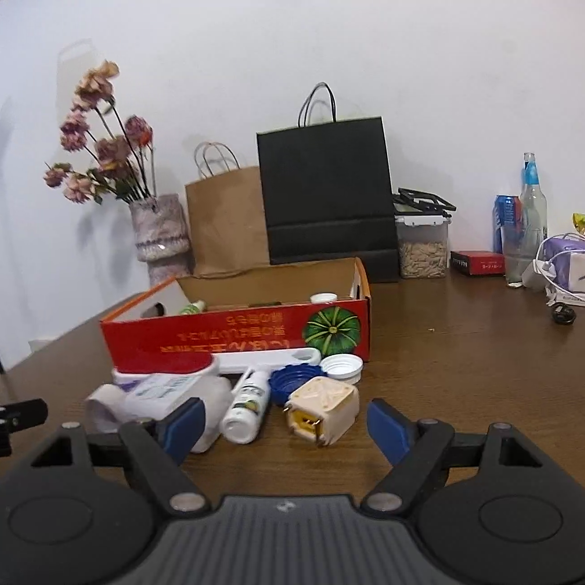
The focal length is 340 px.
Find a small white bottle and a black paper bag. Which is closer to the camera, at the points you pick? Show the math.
Small white bottle: at (242, 419), depth ≈ 24.4 cm
Black paper bag: at (325, 175), depth ≈ 59.0 cm
Depths: 24.4 < 59.0
Answer: small white bottle
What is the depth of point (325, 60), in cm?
57.9
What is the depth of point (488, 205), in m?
0.62
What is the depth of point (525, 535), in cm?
3.8
